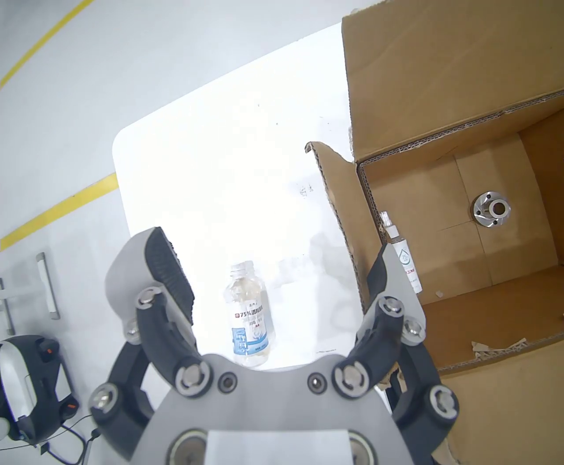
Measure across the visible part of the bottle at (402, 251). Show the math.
Physical size ≈ 13.2 cm
Opposite edges: (382, 211), (421, 288)
Apparent size = √((421 - 382)² + (288 - 211)²) = 86 px
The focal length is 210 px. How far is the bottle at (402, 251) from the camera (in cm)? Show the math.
Distance from the camera = focal length · physical size / apparent size = 210 · 13.2 / 86 = 32.2 cm
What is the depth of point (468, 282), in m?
0.326
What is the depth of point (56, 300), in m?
1.355
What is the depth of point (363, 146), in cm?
20.0
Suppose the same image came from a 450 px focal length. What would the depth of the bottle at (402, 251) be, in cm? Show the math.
Distance from the camera = focal length · physical size / apparent size = 450 · 13.2 / 86 = 69.1 cm
